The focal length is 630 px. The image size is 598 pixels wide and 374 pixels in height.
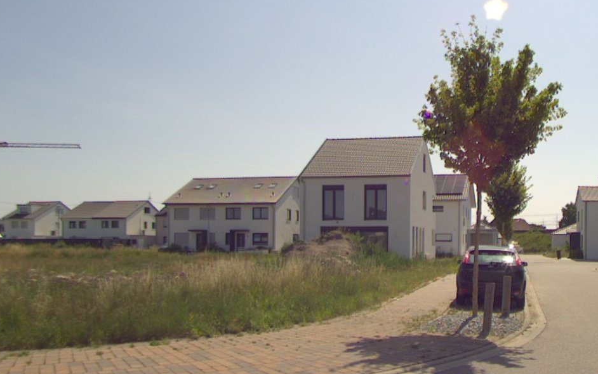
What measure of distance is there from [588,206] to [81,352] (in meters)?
63.7

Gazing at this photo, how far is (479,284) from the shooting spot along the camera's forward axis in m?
12.0

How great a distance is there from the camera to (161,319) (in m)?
10.0

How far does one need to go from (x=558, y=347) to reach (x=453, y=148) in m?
4.82

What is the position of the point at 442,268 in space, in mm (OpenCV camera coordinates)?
(7144, 3844, 30607)

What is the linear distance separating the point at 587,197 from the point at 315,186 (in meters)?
34.2

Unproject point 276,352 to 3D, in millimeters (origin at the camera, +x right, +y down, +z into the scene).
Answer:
(-304, 2223, 8747)

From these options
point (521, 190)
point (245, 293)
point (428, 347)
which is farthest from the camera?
point (521, 190)

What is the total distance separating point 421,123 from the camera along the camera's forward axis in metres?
13.3

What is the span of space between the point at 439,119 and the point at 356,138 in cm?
3764

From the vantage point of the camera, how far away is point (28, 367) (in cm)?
804

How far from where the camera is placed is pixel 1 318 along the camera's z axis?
32.4 ft

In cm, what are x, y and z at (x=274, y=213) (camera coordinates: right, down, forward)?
(-260, 285, 7294)

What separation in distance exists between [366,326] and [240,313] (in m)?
2.25

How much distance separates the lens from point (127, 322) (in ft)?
31.9

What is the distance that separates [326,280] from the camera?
631 inches

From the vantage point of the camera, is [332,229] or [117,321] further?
[332,229]

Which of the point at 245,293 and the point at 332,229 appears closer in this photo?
the point at 245,293

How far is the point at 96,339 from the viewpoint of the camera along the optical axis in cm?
948

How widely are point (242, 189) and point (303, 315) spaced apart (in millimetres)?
65831

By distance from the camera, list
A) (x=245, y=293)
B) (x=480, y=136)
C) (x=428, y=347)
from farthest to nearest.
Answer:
(x=245, y=293)
(x=480, y=136)
(x=428, y=347)

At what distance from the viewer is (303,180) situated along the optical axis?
45.3 metres
